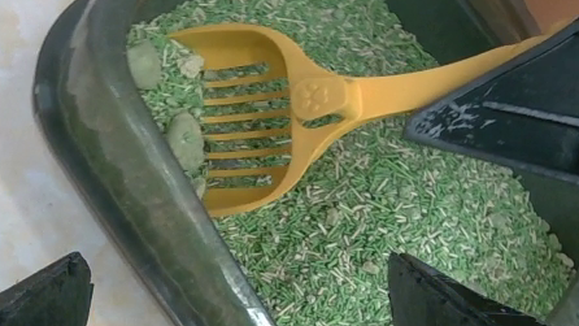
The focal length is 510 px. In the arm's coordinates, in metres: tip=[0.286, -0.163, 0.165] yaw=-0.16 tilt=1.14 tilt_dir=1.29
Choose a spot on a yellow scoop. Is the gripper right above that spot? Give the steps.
Yellow scoop: pixel (317, 94)
Going straight down, the gripper lands at: (204, 285)
Gap right in the picture ≈ 0.051 m
Gap up in the picture ≈ 0.089 m
Picture right, in the arm's axes = (cos(yaw), sin(yaw)) = (cos(-0.16), sin(-0.16)) = (0.987, -0.159)
Picture up, in the arm's axes = (-sin(yaw), cos(yaw)) = (0.159, 0.987)
Move = gap right * picture right + gap up * picture up = 0.051 * (0.987, -0.159) + 0.089 * (0.159, 0.987) = (0.064, 0.080) m
New position = tip + move = (0.286, -0.163) + (0.064, 0.080) = (0.350, -0.083) m
Length of the move = sqrt(0.064^2 + 0.080^2) = 0.102 m
Lined up (within 0.02 m)? 0.102 >= 0.02, so no
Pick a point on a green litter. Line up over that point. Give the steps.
Green litter: pixel (378, 195)
Going straight down, the gripper lands at: (204, 285)
Gap right in the picture ≈ 0.107 m
Gap up in the picture ≈ 0.057 m
Picture right, in the arm's axes = (cos(yaw), sin(yaw)) = (cos(-0.16), sin(-0.16)) = (0.987, -0.159)
Picture up, in the arm's axes = (-sin(yaw), cos(yaw)) = (0.159, 0.987)
Move = gap right * picture right + gap up * picture up = 0.107 * (0.987, -0.159) + 0.057 * (0.159, 0.987) = (0.115, 0.039) m
New position = tip + move = (0.286, -0.163) + (0.115, 0.039) = (0.401, -0.124) m
Length of the move = sqrt(0.115^2 + 0.039^2) = 0.121 m
Already lined up (within 0.02 m)? 0.121 >= 0.02, so no
